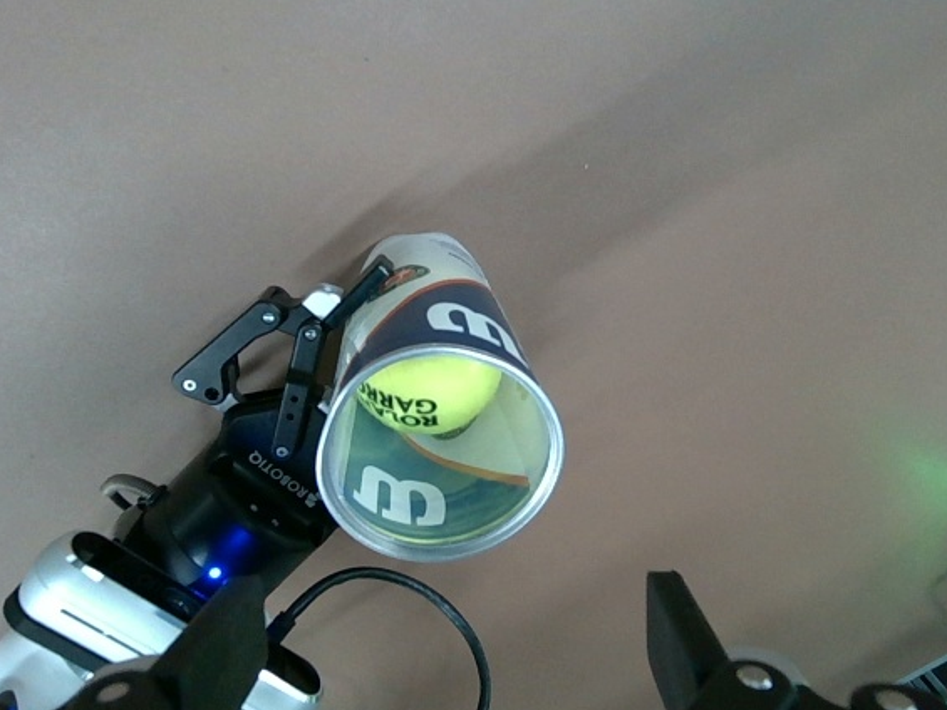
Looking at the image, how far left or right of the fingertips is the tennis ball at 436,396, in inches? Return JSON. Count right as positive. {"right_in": -0.5}
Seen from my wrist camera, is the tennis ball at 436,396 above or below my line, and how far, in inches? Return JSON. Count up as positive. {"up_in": 1.3}
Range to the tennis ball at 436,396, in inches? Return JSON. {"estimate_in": 9.8}
